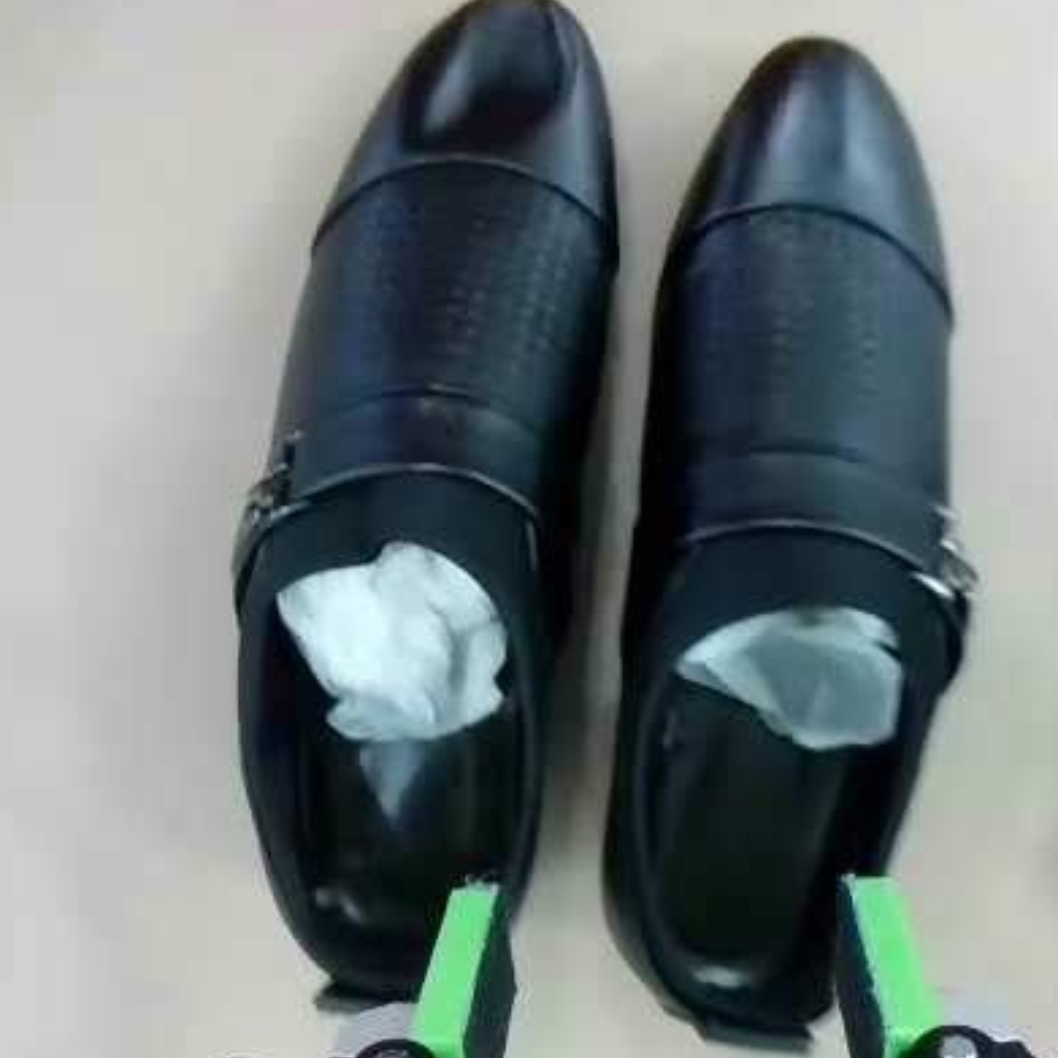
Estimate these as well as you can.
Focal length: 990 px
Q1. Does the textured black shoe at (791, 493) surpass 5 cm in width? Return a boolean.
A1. True

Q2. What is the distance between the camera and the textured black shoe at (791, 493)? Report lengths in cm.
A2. 20.5

